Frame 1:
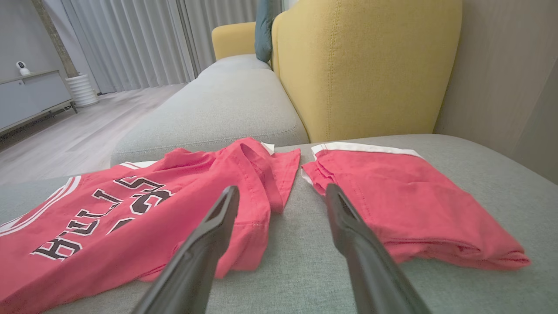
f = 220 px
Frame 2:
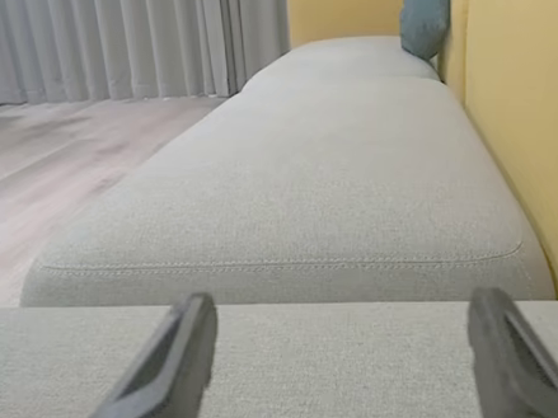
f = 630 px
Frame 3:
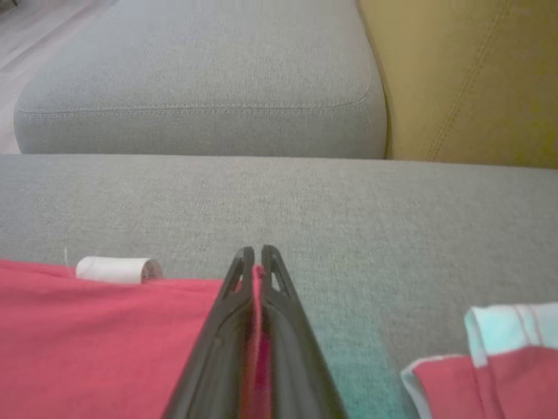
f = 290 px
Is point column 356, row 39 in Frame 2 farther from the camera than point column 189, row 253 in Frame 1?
yes
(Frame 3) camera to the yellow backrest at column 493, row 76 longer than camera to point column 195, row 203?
yes
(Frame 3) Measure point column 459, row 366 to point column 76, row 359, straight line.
153 mm
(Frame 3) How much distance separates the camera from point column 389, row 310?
143 mm
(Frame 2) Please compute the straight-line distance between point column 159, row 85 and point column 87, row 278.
3397 mm
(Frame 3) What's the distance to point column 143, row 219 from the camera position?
189 mm
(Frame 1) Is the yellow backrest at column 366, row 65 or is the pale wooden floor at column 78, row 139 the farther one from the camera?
the pale wooden floor
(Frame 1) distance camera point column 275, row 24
1447 mm
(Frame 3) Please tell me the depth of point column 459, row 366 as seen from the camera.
99 mm
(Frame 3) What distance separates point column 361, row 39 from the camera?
464 mm
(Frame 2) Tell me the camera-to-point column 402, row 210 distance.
657 mm
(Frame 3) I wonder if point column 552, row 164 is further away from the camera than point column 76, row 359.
yes
